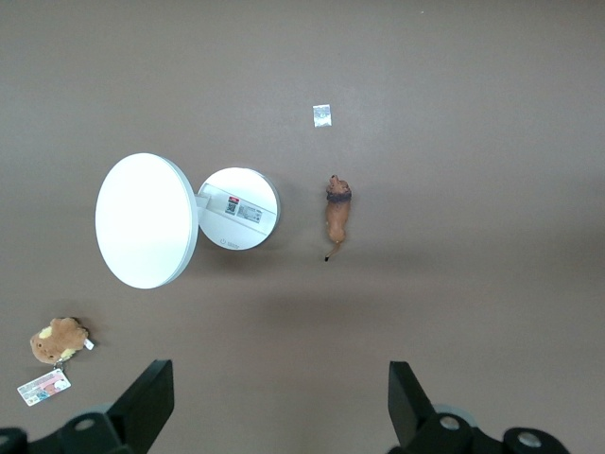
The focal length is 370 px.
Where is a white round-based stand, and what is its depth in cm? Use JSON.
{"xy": [149, 213], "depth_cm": 31.5}
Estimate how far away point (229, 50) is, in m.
0.517
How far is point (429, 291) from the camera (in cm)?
55.6
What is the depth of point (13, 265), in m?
0.585
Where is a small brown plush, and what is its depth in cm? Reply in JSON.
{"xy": [63, 338], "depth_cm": 57.2}
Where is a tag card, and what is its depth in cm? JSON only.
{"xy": [51, 383], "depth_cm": 60.8}
